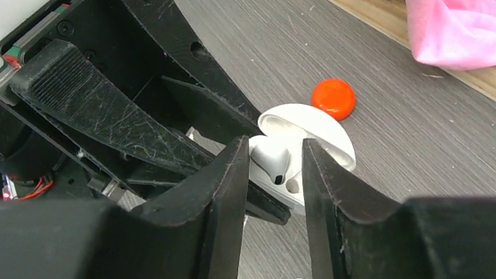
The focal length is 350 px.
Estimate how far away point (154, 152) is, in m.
0.14
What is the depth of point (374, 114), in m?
0.39
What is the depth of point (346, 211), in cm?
7.1
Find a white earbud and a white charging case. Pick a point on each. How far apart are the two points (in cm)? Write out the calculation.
White earbud: pixel (271, 156), depth ≈ 15.0 cm
White charging case: pixel (287, 123), depth ≈ 15.4 cm
Gap in the image plane ≈ 1.5 cm
Depth gap = 15.4 - 15.0 = 0.4 cm
Straight-line distance = √(gap in the image plane² + depth gap²) = √(1.5² + 0.4²) = 1.6 cm
